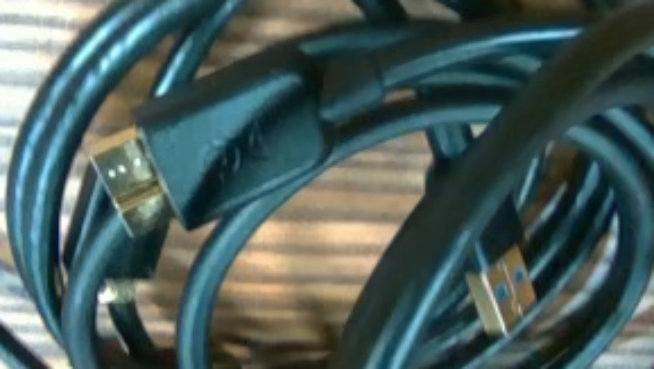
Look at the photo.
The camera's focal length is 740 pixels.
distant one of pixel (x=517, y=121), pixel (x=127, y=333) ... pixel (x=127, y=333)
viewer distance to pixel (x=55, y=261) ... 14.0 cm
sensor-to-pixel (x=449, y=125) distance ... 12.6 cm
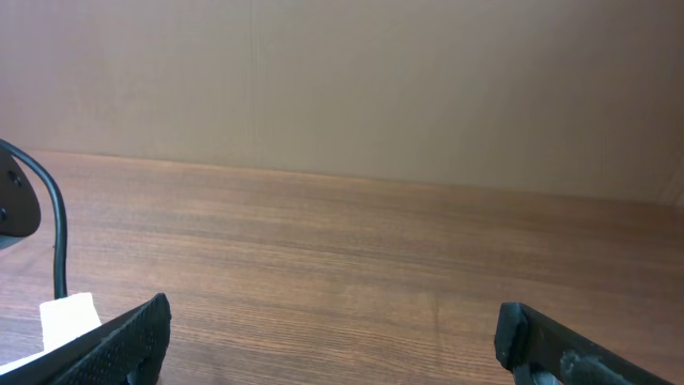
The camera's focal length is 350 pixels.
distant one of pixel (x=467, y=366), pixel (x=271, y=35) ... pixel (x=271, y=35)
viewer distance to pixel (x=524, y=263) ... 42.6 cm
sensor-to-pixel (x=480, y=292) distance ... 37.7 cm
